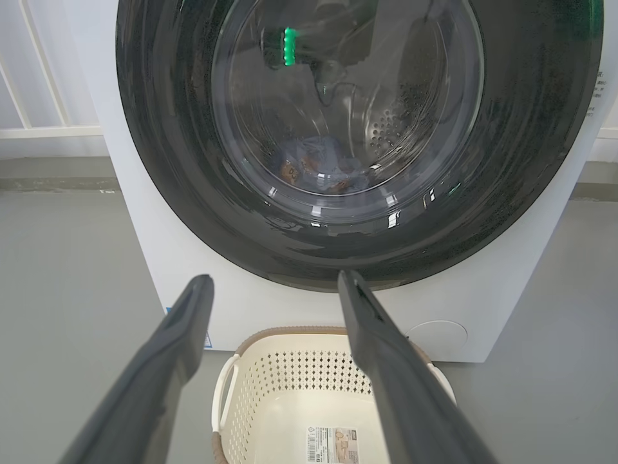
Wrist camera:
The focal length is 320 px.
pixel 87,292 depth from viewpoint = 70 cm
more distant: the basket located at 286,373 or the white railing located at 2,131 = the white railing
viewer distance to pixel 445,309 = 50 cm
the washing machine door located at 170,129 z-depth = 33 cm
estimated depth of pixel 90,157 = 121 cm
